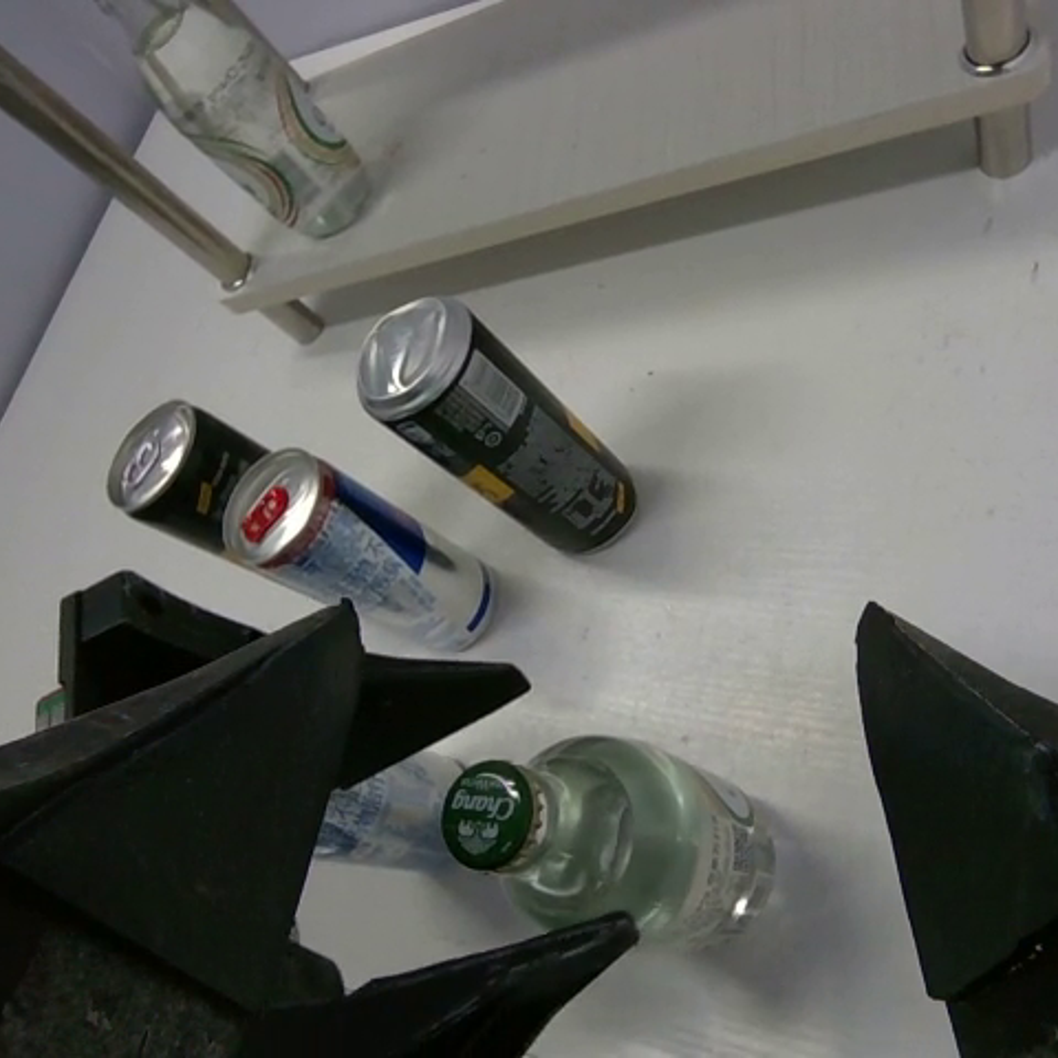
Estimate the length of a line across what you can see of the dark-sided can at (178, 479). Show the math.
Physical span ≈ 5.5 cm
Opposite edges: (157, 528), (208, 413)
Apparent span = √((208 - 157)² + (528 - 413)²) = 126 px
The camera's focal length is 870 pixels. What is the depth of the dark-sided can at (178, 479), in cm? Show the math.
Distance from the camera = focal length · physical span / apparent span = 870 · 5.5 / 126 = 38.0 cm
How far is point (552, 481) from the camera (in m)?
0.382
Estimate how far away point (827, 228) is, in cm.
45.7
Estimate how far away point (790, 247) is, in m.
0.461
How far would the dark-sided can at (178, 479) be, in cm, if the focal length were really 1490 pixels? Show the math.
Distance from the camera = focal length · physical span / apparent span = 1490 · 5.5 / 126 = 65.0 cm
